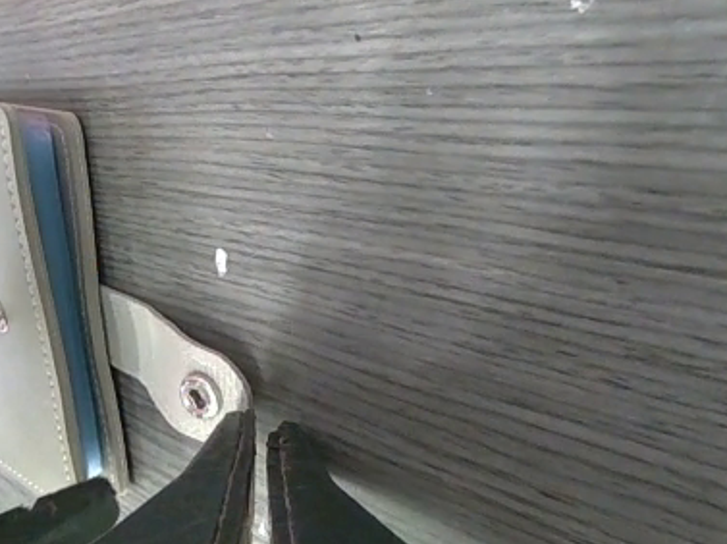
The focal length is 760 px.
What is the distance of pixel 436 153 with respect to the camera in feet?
0.357

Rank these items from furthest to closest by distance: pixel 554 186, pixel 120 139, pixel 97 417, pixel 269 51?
pixel 97 417
pixel 120 139
pixel 269 51
pixel 554 186

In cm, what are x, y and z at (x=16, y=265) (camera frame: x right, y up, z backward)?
(-8.0, 0.2, -16.7)

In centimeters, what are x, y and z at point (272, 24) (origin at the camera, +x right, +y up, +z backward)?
(-1.5, 3.9, -12.3)

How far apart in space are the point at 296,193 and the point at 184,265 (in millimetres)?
40

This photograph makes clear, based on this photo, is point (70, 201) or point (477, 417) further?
point (70, 201)

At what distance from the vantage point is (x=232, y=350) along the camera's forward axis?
153 mm

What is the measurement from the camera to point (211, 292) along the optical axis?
15.3 centimetres

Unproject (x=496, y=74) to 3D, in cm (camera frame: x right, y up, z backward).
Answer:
(1.6, 2.5, -10.0)

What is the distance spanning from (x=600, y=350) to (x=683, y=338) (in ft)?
0.034

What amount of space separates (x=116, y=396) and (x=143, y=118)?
0.077 meters

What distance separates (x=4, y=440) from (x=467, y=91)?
173 mm

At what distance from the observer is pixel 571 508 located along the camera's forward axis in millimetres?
108

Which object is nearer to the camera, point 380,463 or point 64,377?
point 380,463

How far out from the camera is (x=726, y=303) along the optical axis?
0.089m

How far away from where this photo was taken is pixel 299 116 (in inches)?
4.88

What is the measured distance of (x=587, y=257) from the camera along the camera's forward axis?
0.098 meters

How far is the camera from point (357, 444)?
13.5 cm

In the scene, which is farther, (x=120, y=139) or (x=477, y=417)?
(x=120, y=139)

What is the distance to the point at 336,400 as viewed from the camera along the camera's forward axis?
0.445ft

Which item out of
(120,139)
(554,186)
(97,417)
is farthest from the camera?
(97,417)
